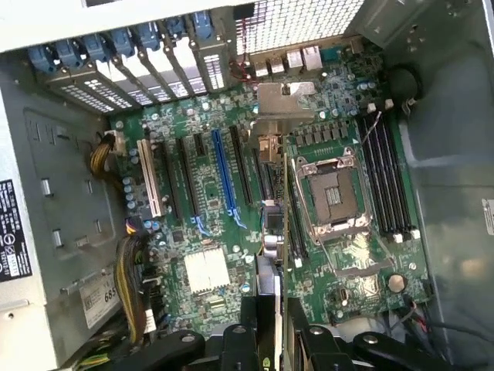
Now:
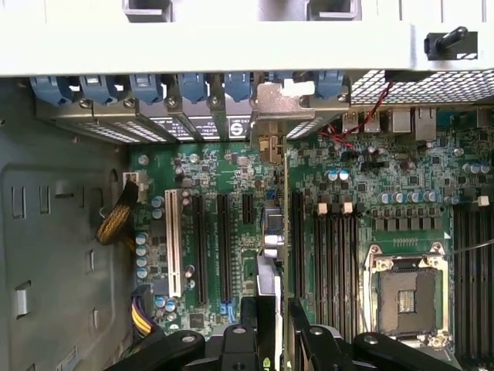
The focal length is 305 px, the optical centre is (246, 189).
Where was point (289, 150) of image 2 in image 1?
[223, 98]
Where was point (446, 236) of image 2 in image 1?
[355, 142]
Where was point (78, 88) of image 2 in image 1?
[59, 61]
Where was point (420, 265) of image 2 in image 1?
[338, 166]
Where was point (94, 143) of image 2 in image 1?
[79, 110]
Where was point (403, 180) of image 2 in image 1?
[313, 105]
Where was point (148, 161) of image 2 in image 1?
[123, 124]
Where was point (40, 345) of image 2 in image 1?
[62, 220]
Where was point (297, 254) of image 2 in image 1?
[241, 173]
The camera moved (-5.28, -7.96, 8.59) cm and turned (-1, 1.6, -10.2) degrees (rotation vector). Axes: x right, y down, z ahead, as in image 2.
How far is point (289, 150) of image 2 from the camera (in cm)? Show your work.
In image 1: (223, 98)
Lens distortion: small
Corrected for the turn = (223, 98) rotated by (1, -1.6, 10.2) degrees = (231, 89)
Shift in y = 89 − 150 = -61 px
Pixels from centre = 89 − 189 = -100 px
Depth = (focal length × move down − pixels from centre × move ahead) / shift = (305 × (-7.96) − (-100) × 8.59) / (-61) = (-2427.8 − (-859)) / (-61) = -1568.8 / (-61) = 25.7 cm
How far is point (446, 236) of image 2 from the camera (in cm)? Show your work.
In image 1: (355, 142)
Lens distortion: small
Corrected for the turn = (355, 142) rotated by (1, -1.6, 10.2) degrees = (353, 156)
Shift in x = 353 − 446 = -93 px
Pixels from centre = 353 − 246 = 107 px
Depth = (focal length × move right − pixels from centre × move ahead) / shift = (305 × (-5.28) − 107 × 8.59) / (-93) = (-1610.4 − 919.13) / (-93) = -2529.53 / (-93) = 27.2 cm
